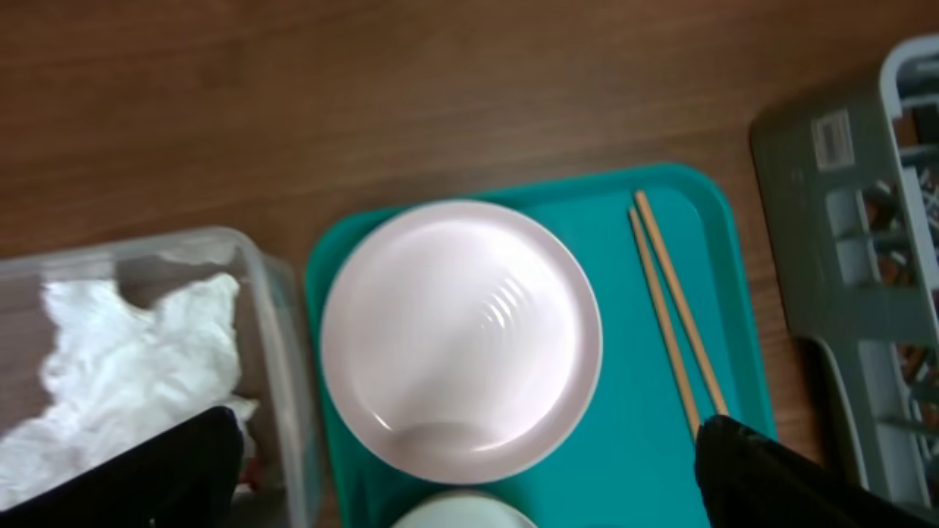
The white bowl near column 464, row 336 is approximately 18.8 centimeters in width.
